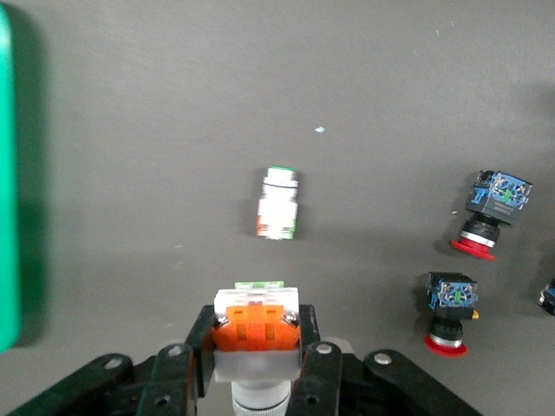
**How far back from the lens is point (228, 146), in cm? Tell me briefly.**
Along the camera's viewing axis, point (228, 146) is 31.1cm out.

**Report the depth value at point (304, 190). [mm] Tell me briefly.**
Looking through the camera, point (304, 190) is about 320mm away.

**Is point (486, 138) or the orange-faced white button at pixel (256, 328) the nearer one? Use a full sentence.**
Between the orange-faced white button at pixel (256, 328) and point (486, 138), the nearer to the camera turns out to be the orange-faced white button at pixel (256, 328).

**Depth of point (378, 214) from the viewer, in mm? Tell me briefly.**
From the lens, point (378, 214) is about 324mm away.

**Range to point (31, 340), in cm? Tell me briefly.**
In camera coordinates, point (31, 340) has a depth of 34.9cm.

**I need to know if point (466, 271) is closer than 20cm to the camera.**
no

